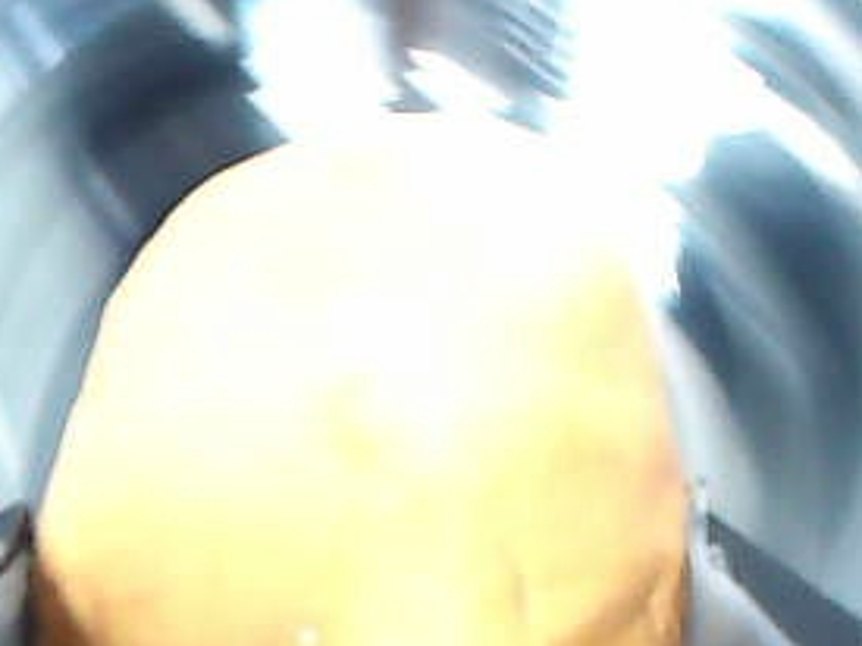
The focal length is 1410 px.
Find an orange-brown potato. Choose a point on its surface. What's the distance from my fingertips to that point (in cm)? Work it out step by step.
Where the fingertips would meet: at (352, 541), depth ≈ 13.4 cm
Orange-brown potato: at (362, 540), depth ≈ 10.6 cm
Forward = object depth − fingertip depth = 10.6 − 13.4 = -2.8 cm
Right of the fingertips ≈ 0.1 cm
Down from the fingertips ≈ -0.5 cm
Straight-line distance = √(forward² + right² + down²) = √((-2.8)² + 0.1² + (-0.5)²) = 2.8 cm
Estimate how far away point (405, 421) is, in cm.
11.0
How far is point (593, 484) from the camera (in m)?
0.114
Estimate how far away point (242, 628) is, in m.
0.106
